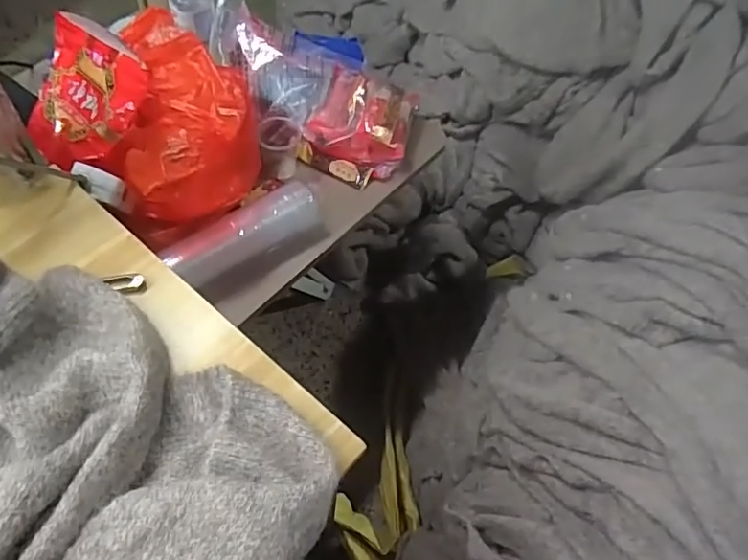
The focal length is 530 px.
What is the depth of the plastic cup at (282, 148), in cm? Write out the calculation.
Edge pixels: (279, 114), (279, 181)
True size ~ 10.7 cm
Size in pixels = 181 - 114 = 67 px
Depth = focal length * true size / size in pixels = 530 * 10.7 / 67 = 84.6 cm
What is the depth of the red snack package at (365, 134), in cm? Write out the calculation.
Edge pixels: (384, 80), (335, 177)
True size ~ 17.7 cm
Size in pixels = sqrt((384 - 335)**2 + (177 - 80)**2) = 109 px
Depth = focal length * true size / size in pixels = 530 * 17.7 / 109 = 86.1 cm
